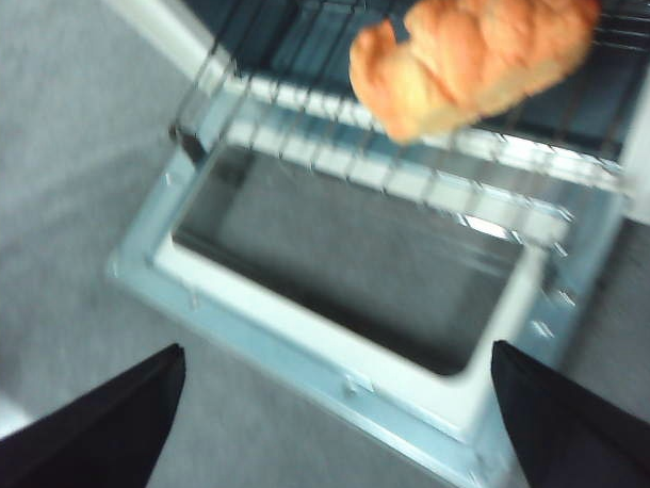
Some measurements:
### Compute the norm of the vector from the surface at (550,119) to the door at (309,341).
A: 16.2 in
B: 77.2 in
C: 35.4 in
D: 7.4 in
D

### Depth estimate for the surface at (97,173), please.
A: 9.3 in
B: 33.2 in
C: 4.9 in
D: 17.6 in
D

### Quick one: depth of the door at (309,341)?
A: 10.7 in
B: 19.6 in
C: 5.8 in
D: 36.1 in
A

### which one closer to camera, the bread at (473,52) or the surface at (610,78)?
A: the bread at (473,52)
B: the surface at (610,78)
A

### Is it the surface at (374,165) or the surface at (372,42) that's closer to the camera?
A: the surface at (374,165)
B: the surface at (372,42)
B

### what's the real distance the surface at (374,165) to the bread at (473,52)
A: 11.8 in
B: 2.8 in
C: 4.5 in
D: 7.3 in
C

